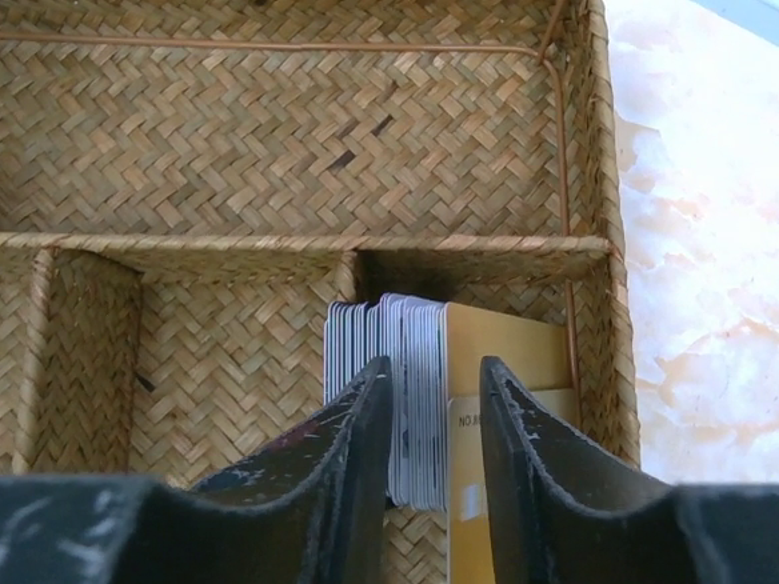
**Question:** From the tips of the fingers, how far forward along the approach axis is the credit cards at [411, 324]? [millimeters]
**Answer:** ~13 mm

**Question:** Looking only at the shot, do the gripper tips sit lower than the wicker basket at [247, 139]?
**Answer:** yes

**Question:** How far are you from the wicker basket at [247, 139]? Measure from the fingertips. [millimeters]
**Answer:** ~140 mm

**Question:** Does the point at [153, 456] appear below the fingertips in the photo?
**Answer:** yes

